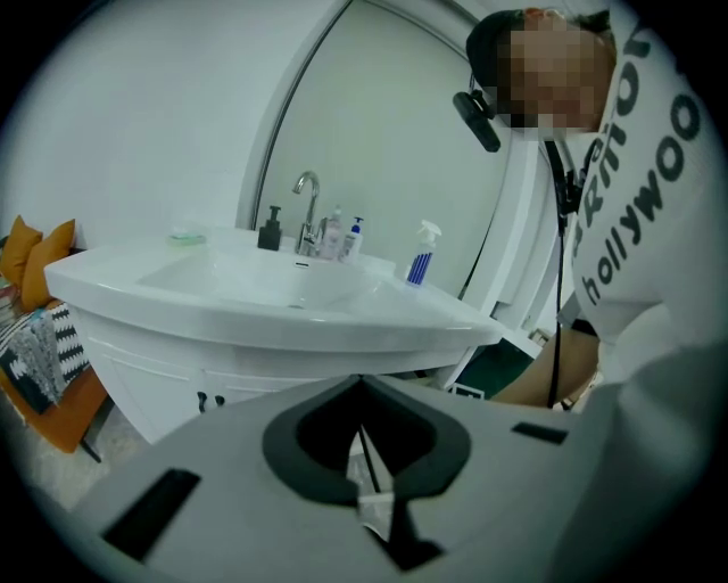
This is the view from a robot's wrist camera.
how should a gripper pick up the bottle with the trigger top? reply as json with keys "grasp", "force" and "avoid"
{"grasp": "around the body, below the trigger head", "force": "gentle but firm", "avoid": "pressing the trigger or tipping it over"}
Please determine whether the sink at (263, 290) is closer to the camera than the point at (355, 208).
yes
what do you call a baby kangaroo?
a joey
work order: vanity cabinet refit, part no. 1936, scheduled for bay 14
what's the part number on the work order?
the part number is 1936.
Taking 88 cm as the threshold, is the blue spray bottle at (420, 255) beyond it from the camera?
no
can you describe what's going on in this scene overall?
a wide-angle view shows a white vanity with a basin, a chrome tap and several bottles in front of a large mirror. a person in a white top with dark lettering is on the right, their face blurred out. on the left there's an orange seat with cushions and a patterned throw.
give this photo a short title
white bathroom vanity up close
